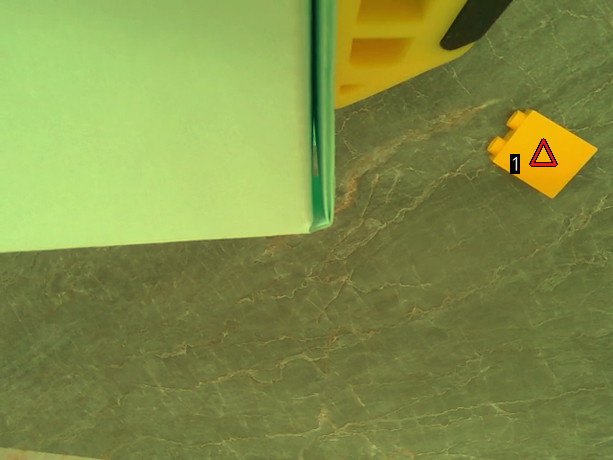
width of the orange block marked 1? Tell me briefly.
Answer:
The real width of the orange block marked 1 is roughly 0.040 meters.
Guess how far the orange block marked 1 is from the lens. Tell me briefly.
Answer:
The orange block marked 1 is at a depth of 0.197 meters.
